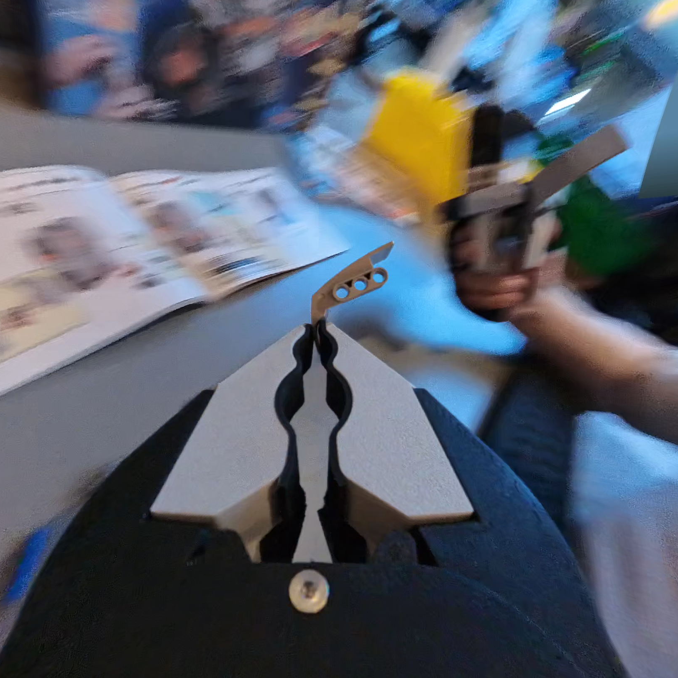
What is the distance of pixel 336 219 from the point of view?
16.18 inches

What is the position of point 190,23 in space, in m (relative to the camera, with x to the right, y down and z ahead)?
(-0.123, -0.254, 0.279)

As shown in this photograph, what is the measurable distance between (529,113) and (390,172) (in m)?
2.598

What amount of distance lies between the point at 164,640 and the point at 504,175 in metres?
0.402

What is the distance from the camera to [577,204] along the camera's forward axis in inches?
29.09

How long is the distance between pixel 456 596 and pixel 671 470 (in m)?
0.442

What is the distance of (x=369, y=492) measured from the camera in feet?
0.220

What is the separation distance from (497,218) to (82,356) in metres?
0.312

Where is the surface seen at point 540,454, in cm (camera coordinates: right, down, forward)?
(18.2, 10.7, 31.6)

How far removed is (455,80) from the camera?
3.931 m

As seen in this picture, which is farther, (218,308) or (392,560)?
(218,308)

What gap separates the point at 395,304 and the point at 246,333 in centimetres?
18.6

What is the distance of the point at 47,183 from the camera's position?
20.4 centimetres

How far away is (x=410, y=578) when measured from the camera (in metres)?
0.050

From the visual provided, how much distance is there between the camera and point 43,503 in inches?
5.28

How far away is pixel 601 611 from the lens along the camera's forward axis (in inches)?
8.70

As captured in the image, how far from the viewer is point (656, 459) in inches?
14.64

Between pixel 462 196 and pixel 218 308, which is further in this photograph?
pixel 462 196

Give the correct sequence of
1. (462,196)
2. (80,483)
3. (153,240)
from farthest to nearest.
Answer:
(462,196) > (153,240) > (80,483)

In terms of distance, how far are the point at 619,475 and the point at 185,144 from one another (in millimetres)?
536

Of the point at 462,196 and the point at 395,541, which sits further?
the point at 462,196

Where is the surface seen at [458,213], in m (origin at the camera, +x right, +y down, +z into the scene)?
(0.092, -0.098, 0.277)

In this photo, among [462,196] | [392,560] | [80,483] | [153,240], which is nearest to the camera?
[392,560]
